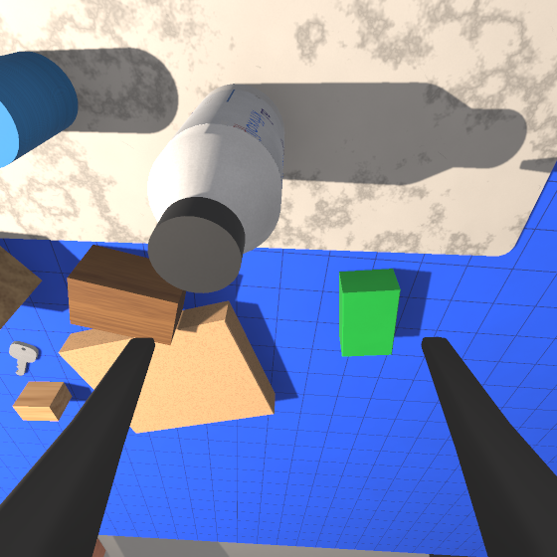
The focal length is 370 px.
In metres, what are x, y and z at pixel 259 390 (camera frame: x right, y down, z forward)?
(-0.018, 0.102, 0.341)

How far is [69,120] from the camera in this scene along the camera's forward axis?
21.1cm

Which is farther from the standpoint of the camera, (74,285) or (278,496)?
(278,496)

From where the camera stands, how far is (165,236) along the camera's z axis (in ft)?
0.38

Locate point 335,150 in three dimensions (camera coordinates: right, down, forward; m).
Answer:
(0.035, -0.077, 0.226)

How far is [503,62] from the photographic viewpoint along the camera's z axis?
19.5 centimetres

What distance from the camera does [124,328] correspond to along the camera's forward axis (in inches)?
10.73

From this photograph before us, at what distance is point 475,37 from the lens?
0.619 ft

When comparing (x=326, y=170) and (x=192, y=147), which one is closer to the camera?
(x=192, y=147)

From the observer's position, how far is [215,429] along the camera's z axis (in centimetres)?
42.9

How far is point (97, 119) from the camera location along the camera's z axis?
0.22 metres

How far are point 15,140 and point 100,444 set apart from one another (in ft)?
0.51

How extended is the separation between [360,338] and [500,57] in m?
0.20

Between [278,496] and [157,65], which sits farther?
[278,496]

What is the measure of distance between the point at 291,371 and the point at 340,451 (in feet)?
0.53

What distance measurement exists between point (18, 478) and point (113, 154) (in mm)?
532

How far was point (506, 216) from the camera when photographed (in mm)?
249
